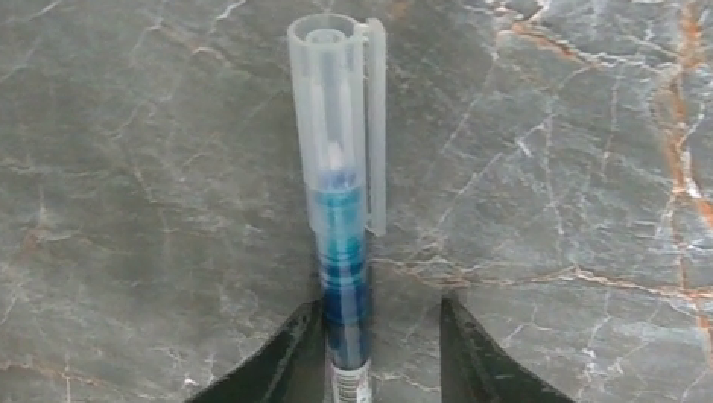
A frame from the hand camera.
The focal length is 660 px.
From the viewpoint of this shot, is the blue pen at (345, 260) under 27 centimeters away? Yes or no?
Yes.

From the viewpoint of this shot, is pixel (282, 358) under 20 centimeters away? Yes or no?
Yes.

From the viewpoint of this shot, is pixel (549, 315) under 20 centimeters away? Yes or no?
Yes.

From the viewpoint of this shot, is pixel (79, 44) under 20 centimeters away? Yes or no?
Yes.

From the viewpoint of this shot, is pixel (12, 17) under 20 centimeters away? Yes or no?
Yes.

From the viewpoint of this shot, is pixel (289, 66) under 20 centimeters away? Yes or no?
Yes.

